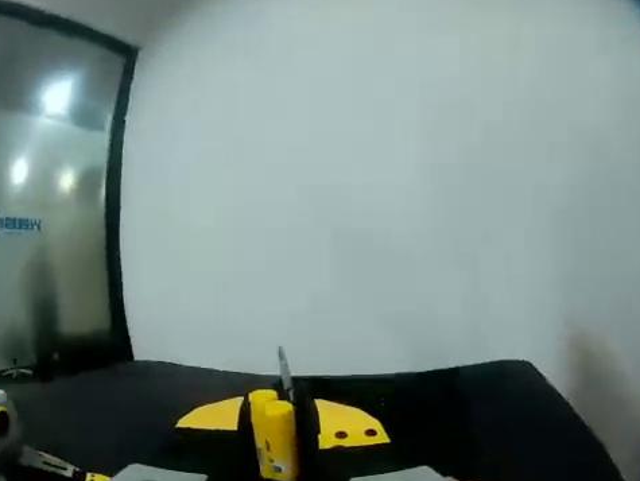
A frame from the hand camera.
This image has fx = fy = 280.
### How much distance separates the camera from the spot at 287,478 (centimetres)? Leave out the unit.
18.7

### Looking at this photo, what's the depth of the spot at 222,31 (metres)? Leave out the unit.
0.794

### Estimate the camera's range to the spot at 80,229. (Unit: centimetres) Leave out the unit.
78.2

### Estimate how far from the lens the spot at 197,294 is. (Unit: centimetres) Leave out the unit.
73.7

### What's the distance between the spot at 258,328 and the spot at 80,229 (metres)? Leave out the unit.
0.791

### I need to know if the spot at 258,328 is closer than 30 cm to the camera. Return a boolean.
False

